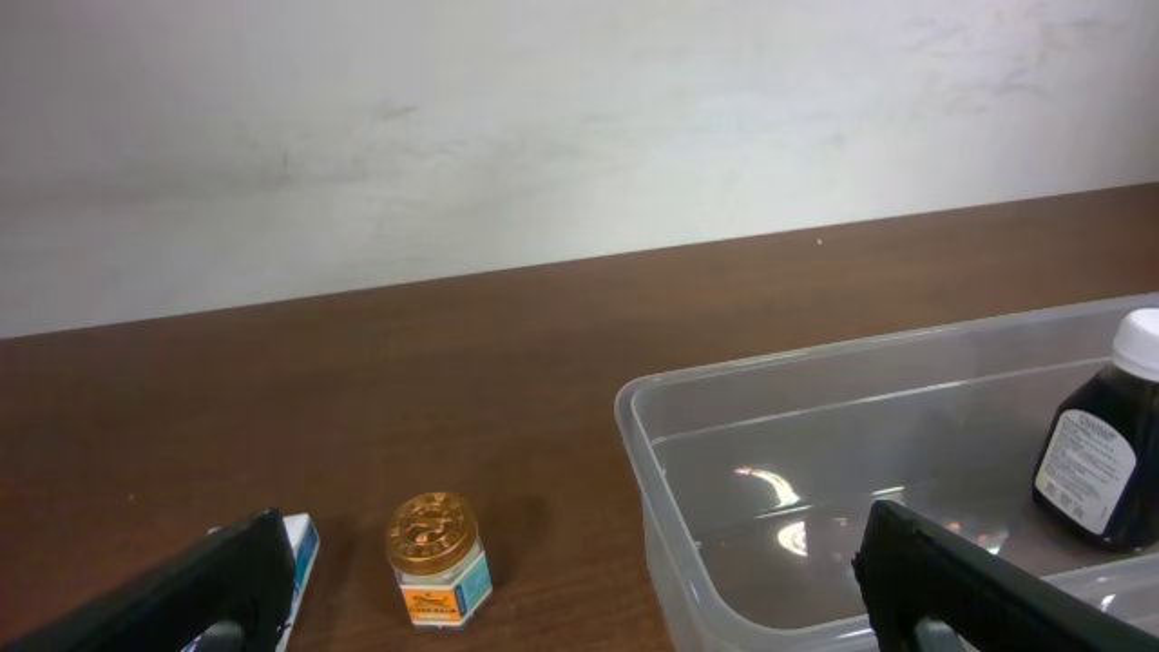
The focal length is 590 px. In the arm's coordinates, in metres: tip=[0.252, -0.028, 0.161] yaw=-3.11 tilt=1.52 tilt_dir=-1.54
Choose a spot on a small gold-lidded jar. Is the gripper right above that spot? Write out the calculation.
Small gold-lidded jar: at (439, 556)
Spot straight below the gripper: below the image
Gap right in the image ≈ -0.067 m
Gap up in the image ≈ 0.101 m
Image right, in the arm's axes = (cos(yaw), sin(yaw)) = (cos(-3.11), sin(-3.11)) = (-1.000, -0.032)
Image up, in the arm's axes = (-sin(yaw), cos(yaw)) = (0.032, -1.000)
Move = gap right · image right + gap up · image up = -0.067 · (-1.000, -0.032) + 0.101 · (0.032, -1.000) = (0.070, -0.099) m
Target = tip + move = (0.252, -0.028) + (0.070, -0.099) = (0.322, -0.127) m
Length of the move = √(0.070² + (-0.099)²) = 0.121 m
Lined up (within 0.02 m)? 0.121 ≥ 0.02, so no
